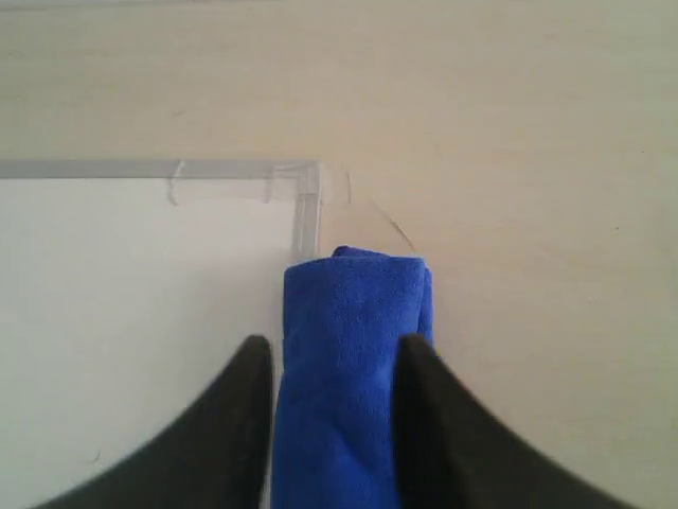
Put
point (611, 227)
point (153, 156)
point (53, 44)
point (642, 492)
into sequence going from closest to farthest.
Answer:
point (642, 492) < point (611, 227) < point (153, 156) < point (53, 44)

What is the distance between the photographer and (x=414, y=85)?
0.385 m

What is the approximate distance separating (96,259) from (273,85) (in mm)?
177

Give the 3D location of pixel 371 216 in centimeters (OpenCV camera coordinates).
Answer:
(2.2, -1.0, 34.3)

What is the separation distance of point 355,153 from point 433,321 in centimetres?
13.0

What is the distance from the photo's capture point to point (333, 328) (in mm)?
267

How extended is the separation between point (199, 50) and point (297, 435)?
12.08 inches

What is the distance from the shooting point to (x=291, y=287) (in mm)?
295

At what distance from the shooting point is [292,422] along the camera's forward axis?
0.867ft

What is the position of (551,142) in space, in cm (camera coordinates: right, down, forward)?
(14.4, -6.1, 35.4)

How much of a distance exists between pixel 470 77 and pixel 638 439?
25.3 centimetres

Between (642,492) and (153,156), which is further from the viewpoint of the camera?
(153,156)

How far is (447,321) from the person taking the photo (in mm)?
309

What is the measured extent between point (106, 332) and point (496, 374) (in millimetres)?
234

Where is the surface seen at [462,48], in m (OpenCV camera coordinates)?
(0.094, -0.139, 0.395)

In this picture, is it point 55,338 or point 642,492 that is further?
point 55,338

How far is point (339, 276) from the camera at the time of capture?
10.98 inches

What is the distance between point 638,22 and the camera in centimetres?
39.0

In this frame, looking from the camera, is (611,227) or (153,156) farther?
(153,156)

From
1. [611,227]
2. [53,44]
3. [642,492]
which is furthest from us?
[53,44]

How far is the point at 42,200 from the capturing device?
371 millimetres

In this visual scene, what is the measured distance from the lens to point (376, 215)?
1.125 feet

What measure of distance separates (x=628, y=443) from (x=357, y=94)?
0.275 metres
